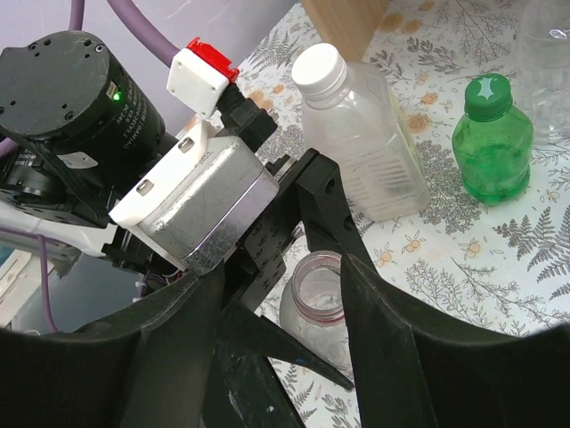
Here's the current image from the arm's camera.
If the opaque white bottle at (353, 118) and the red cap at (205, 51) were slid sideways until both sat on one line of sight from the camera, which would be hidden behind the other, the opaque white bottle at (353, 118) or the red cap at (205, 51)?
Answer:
the opaque white bottle
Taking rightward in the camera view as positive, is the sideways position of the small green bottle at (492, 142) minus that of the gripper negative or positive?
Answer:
positive
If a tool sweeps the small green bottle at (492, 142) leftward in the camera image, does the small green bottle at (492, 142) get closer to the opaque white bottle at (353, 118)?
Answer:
yes
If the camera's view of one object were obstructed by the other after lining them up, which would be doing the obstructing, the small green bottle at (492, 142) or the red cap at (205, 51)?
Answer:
the red cap
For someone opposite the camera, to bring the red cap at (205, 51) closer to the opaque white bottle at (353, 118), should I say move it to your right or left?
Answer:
left
